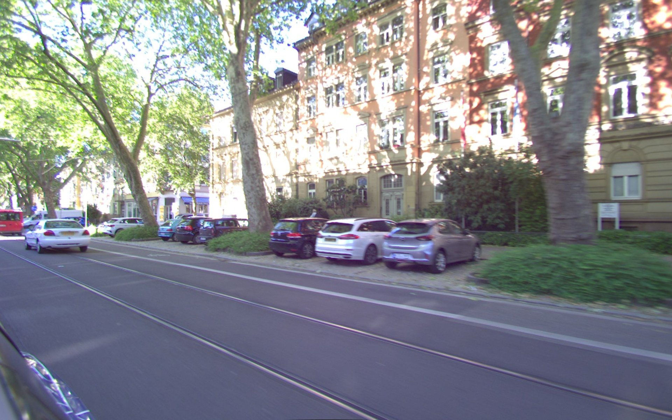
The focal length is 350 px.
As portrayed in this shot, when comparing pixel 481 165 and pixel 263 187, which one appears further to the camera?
pixel 481 165

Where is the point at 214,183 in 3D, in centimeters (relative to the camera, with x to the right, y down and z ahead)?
(-1296, -276, 3887)

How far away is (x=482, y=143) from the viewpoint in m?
19.8

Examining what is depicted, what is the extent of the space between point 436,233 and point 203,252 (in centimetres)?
1069

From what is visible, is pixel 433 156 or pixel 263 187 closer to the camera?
pixel 263 187

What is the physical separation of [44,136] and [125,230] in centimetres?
2424

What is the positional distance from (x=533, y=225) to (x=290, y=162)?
2037cm

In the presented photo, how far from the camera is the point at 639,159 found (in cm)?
1520

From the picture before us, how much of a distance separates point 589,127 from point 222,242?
12856 millimetres

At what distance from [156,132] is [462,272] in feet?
110

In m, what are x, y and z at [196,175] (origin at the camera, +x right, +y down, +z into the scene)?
(-16.03, -3.89, 41.63)

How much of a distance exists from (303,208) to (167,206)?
32.3 m

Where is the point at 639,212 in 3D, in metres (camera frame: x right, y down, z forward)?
(13.37, 0.16, 15.13)

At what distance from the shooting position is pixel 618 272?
20.7ft

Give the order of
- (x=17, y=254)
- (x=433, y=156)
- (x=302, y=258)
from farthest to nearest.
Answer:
(x=433, y=156)
(x=17, y=254)
(x=302, y=258)

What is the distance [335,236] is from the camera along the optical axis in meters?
10.8

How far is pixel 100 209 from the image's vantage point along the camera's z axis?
6593 centimetres

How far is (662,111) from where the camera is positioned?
14.7m

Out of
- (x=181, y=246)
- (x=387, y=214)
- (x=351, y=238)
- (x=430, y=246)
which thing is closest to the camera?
(x=430, y=246)

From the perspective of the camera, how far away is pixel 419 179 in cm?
2224

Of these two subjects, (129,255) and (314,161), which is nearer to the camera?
(129,255)

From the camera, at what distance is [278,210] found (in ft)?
88.3

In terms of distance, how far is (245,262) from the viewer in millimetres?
12723
